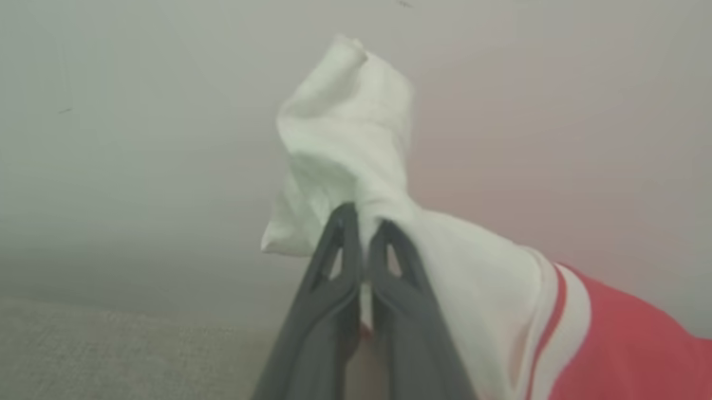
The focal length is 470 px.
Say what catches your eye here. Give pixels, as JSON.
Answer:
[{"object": "garment", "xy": [638, 396]}]

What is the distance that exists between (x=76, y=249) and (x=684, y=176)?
0.49 m

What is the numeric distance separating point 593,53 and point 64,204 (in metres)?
0.41

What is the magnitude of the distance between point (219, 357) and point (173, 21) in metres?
0.20

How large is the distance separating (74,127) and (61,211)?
0.08 meters

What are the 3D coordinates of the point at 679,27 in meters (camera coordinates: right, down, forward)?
(0.212, -0.114, 0.284)

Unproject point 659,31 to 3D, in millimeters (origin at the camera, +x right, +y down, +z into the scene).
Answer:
(200, -111, 287)

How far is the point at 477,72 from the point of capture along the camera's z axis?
0.30m

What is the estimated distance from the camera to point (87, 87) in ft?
1.05

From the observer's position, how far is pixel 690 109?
31.5 centimetres

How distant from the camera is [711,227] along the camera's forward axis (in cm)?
37.1

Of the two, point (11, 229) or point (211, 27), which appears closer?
point (211, 27)

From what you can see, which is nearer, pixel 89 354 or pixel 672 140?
pixel 89 354

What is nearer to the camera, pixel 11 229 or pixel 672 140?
pixel 672 140

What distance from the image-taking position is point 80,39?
30.1cm

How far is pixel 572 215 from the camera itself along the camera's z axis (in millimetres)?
366

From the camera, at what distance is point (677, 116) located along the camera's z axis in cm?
31.7

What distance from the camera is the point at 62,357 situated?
0.779ft
